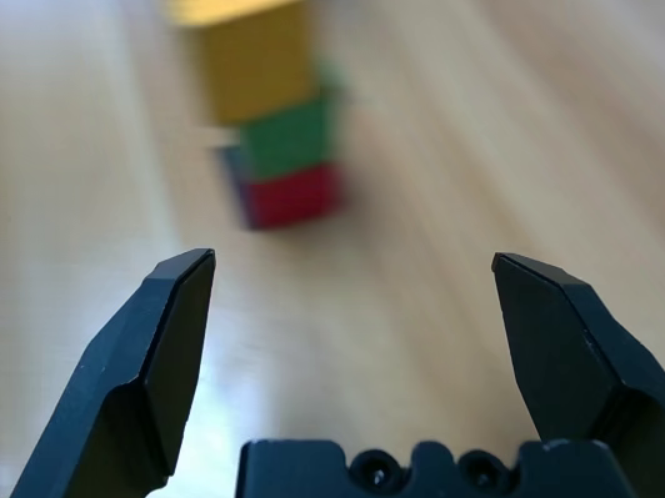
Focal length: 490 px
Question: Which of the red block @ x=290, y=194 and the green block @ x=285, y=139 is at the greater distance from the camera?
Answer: the red block

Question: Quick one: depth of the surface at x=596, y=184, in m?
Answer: around 0.248 m

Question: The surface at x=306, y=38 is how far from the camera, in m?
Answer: around 0.144 m

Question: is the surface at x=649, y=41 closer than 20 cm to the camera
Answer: no

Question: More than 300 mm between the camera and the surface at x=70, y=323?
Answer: no

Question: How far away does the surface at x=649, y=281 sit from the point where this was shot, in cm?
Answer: around 22.3 cm

